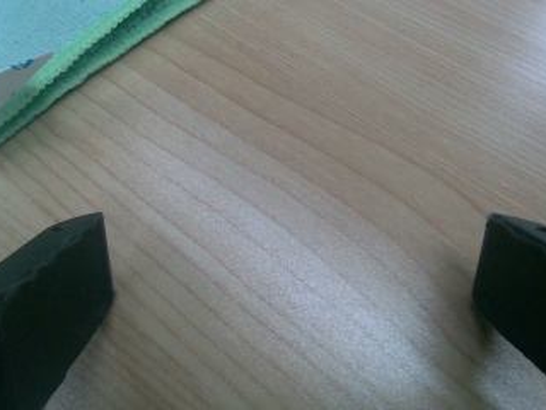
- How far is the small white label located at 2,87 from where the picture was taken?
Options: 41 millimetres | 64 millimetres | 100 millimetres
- 100 millimetres
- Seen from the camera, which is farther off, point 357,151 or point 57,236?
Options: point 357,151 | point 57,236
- point 357,151
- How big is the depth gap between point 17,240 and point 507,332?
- 23 millimetres.
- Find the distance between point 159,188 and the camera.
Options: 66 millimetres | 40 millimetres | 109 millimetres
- 109 millimetres
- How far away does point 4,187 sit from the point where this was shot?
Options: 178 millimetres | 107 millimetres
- 107 millimetres
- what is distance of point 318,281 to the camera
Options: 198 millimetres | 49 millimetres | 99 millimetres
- 99 millimetres
